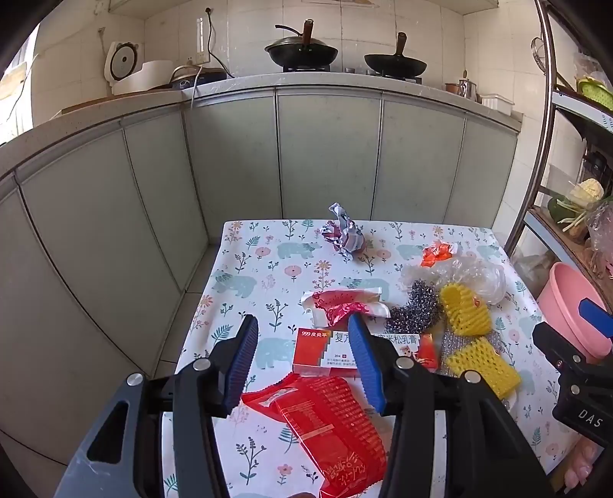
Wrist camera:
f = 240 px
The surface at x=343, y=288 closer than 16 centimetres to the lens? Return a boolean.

false

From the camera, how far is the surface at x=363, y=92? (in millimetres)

roughly 688 millimetres

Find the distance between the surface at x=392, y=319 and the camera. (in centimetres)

roughly 23.2 centimetres

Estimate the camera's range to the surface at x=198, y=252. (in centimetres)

roughly 100.1 centimetres

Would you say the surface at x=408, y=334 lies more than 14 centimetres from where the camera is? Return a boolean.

true

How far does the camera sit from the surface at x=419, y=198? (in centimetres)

roughly 96.4 centimetres

